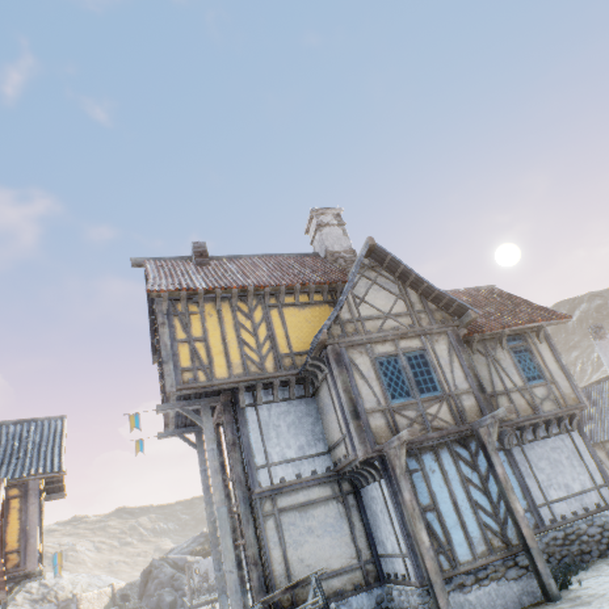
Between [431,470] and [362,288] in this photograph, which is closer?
[431,470]

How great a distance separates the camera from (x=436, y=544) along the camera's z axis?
30.6 ft

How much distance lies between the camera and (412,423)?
34.7 ft

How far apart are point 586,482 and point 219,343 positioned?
12.1m

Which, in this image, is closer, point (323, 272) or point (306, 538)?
point (306, 538)

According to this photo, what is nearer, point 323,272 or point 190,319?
point 190,319

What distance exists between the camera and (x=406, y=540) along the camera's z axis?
9268 mm

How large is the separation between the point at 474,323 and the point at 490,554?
7.24m

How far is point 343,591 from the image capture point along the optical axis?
10181 millimetres

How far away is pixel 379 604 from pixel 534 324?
33.0ft

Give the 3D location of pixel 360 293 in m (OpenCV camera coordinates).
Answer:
(1.67, -0.29, 12.52)

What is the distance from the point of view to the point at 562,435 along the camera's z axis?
13.3 metres

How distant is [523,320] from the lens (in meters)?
14.3

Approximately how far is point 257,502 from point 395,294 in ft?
23.2

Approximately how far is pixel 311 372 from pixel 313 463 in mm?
2641

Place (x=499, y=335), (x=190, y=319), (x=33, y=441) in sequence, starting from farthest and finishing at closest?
(x=33, y=441) > (x=499, y=335) > (x=190, y=319)

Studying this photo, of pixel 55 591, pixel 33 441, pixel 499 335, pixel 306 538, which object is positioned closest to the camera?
pixel 306 538

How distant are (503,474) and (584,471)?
194 inches

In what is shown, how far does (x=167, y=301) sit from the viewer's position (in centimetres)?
1246

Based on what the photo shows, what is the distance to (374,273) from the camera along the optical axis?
13.0 m

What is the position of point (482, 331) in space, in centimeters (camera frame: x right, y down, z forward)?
(582, 92, 1359)

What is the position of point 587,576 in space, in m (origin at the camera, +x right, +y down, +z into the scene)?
(7.00, 6.75, 9.81)

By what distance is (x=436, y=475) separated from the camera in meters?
10.2
